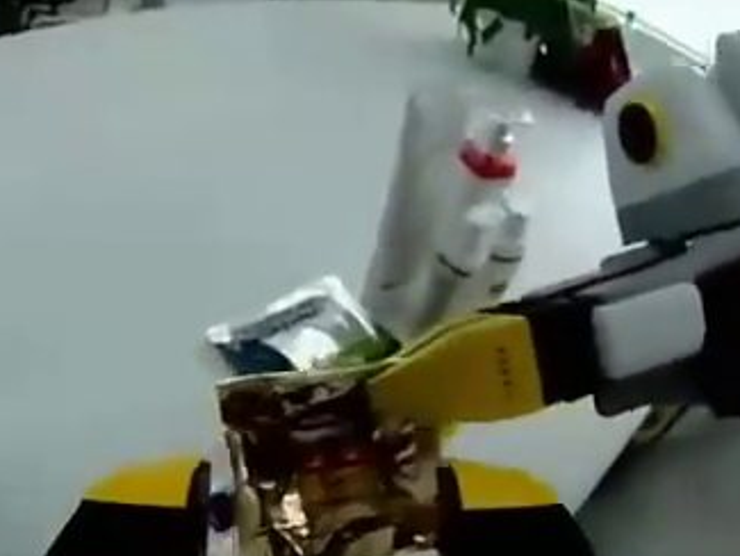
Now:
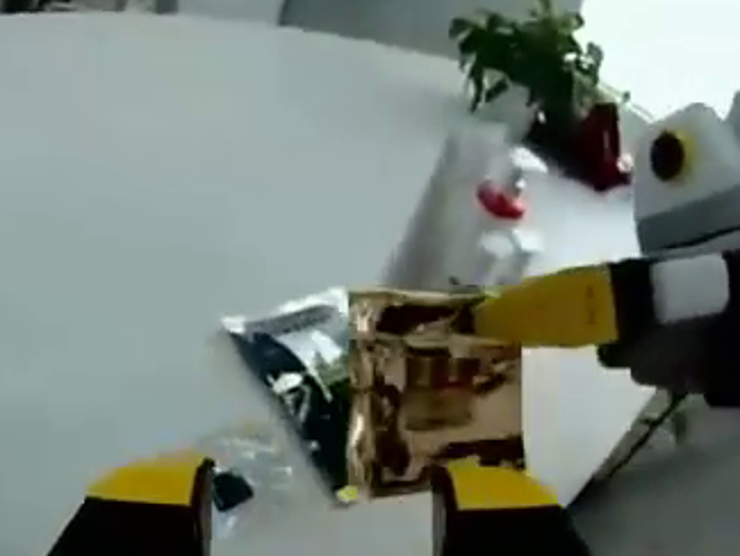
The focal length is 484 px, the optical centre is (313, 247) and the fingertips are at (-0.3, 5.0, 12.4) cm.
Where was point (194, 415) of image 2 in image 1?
[188, 426]
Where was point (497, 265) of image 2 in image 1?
[487, 235]
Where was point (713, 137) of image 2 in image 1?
[693, 104]
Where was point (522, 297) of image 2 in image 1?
[429, 362]
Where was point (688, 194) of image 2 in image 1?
[668, 180]
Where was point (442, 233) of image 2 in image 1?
[425, 206]
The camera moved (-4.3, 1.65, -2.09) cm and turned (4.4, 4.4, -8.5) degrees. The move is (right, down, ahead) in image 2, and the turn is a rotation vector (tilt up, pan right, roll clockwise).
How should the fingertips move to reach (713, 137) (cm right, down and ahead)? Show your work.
Same point in image 1: (693, 104)
Lens distortion: too large to triangulate
Depth by eye ~ 15.7 cm
Right of the camera ~ 18.0 cm
Down from the camera ~ -4.9 cm
Offset = (right, down, depth) - fingertips = (18.0, -4.9, 15.7) - (-0.3, 5.0, 12.4) = (18.3, -9.9, 3.3) cm
Is that point where the fingertips would close? no
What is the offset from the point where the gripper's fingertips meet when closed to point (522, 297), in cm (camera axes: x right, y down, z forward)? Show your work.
Same point in image 1: (429, 362)
Lens distortion: too large to triangulate
Depth by eye ~ 14.2 cm
Right of the camera ~ 6.6 cm
Down from the camera ~ 1.6 cm
Offset = (right, down, depth) - fingertips = (6.6, 1.6, 14.2) - (-0.3, 5.0, 12.4) = (6.9, -3.4, 1.8) cm
Is that point where the fingertips would close? no
